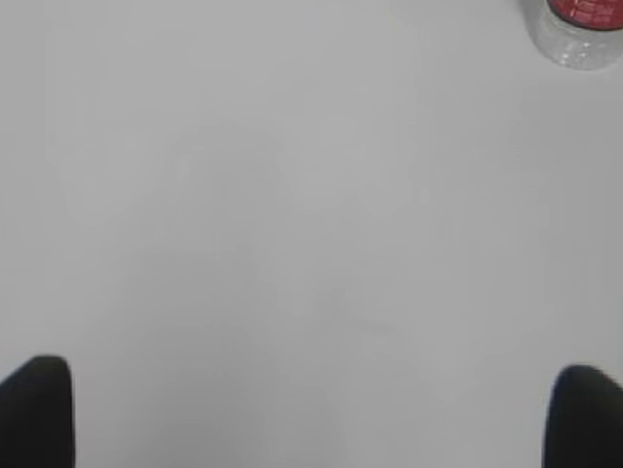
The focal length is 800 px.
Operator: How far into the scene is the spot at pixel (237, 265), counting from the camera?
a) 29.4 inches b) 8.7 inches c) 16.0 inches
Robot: c) 16.0 inches
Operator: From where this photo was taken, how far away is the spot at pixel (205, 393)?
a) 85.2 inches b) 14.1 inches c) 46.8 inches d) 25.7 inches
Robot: b) 14.1 inches
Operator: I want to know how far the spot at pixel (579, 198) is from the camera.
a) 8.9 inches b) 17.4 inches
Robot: b) 17.4 inches
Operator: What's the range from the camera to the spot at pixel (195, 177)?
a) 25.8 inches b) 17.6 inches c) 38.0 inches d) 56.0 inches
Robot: b) 17.6 inches
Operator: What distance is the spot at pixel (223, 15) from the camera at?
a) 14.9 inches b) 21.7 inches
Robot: b) 21.7 inches
